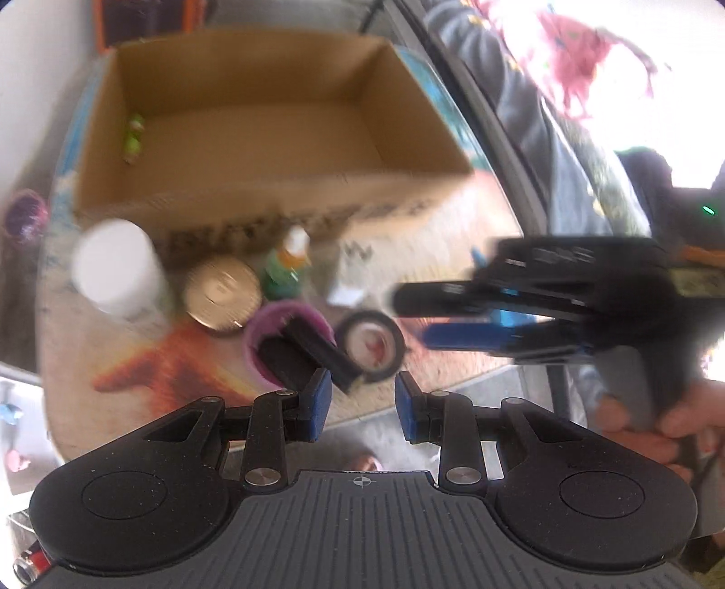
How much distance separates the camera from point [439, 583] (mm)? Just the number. 35
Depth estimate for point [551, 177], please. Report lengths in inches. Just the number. 17.1
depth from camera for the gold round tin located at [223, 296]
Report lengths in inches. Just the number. 8.7
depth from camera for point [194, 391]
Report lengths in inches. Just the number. 9.1
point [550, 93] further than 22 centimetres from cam Yep
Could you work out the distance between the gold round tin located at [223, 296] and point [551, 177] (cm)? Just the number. 47.7
